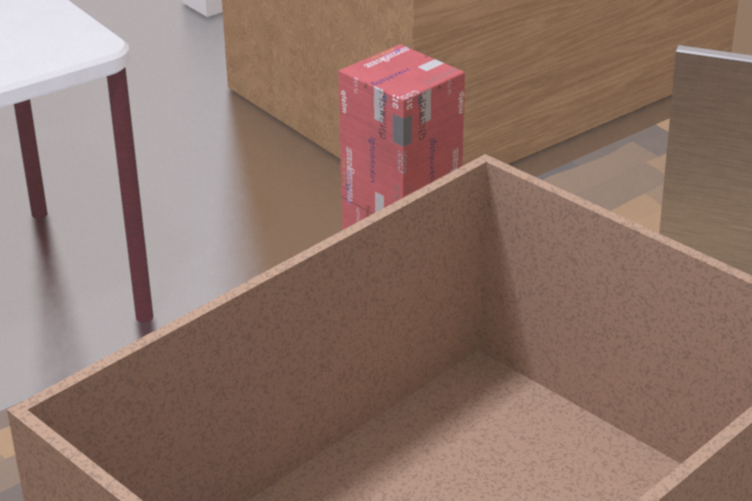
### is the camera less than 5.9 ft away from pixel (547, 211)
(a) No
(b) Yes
(b)

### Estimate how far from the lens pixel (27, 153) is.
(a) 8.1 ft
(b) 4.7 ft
(a)

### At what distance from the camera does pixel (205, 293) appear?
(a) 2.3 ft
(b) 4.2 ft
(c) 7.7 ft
(c)

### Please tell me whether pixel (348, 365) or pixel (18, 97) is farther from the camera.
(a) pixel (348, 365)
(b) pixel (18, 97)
(b)

